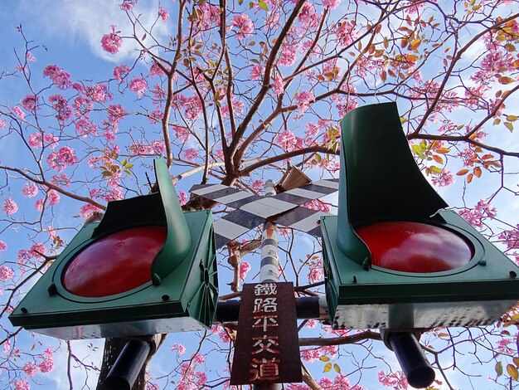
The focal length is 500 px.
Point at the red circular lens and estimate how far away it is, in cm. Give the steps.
Location: (414, 246)
Edge pixels: (356, 233), (472, 255)
Size in pixels = √((472 - 356)² + (255 - 233)²) = 118 px
Actual size ≈ 25.2 cm
Distance = focal length × actual size / size in pixels = 500 × 25.2 / 118 = 106.8 cm
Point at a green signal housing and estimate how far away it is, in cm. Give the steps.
Location: (130, 272)
Edge pixels: (16, 325), (213, 232)
Size in pixels = √((213 - 16)² + (325 - 232)²) = 218 px
Actual size ≈ 46.7 cm
Distance = focal length × actual size / size in pixels = 500 × 46.7 / 218 = 107.1 cm
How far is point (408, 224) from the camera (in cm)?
115.7
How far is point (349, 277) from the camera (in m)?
1.014
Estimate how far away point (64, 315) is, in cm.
100.9
